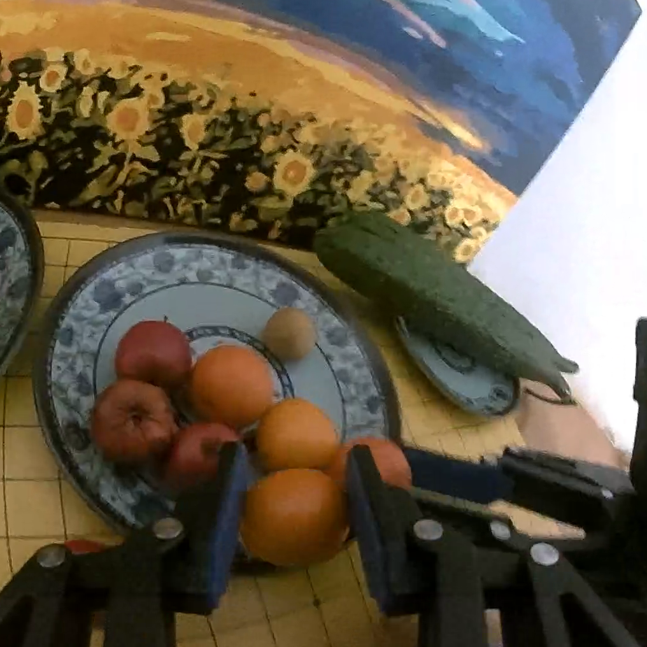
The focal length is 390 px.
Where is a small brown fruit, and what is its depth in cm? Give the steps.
Location: (288, 332)
Edge pixels: (270, 317), (310, 352)
Apparent span = √((310 − 270)² + (352 − 317)²) = 53 px
True span ≈ 2.7 cm
Depth = focal length × true span ÷ apparent span = 390 × 2.7 ÷ 53 = 19.9 cm
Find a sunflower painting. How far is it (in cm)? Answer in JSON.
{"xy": [182, 79], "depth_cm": 16.7}
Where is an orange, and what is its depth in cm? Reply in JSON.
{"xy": [293, 516], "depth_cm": 10.7}
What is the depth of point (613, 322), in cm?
34.2
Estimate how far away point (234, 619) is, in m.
0.125
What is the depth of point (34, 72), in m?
0.130
